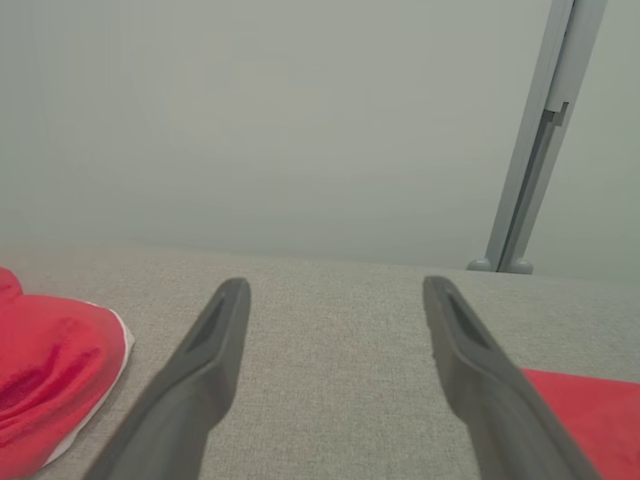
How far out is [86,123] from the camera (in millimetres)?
636

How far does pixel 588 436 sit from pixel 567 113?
21.17 inches

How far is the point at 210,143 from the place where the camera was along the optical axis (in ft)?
2.13

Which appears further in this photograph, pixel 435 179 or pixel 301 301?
pixel 435 179

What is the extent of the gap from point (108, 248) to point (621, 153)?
2.325 feet

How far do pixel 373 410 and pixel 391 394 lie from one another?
0.055 feet

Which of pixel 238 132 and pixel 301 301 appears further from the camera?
pixel 238 132

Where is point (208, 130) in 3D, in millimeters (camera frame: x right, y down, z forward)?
(-159, -156, 640)

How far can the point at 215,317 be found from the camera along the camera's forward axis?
0.09m

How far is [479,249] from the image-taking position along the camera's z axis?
0.72m

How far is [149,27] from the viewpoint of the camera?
58.1cm

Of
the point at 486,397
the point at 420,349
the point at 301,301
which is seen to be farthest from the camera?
the point at 301,301

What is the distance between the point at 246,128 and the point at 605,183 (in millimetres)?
558

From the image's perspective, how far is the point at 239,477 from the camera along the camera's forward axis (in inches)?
8.06

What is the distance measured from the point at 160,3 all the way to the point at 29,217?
1.277ft

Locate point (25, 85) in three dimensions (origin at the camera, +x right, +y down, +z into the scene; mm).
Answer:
(-401, -210, 614)

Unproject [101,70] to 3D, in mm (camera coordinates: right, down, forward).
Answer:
(-292, -227, 605)

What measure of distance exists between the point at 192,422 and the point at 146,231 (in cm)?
69.1

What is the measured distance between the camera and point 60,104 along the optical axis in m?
0.62

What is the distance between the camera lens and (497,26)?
1.867ft

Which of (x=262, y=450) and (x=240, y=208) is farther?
(x=240, y=208)

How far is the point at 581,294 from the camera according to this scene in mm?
395

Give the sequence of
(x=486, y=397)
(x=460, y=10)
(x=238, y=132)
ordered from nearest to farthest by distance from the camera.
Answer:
(x=486, y=397)
(x=460, y=10)
(x=238, y=132)
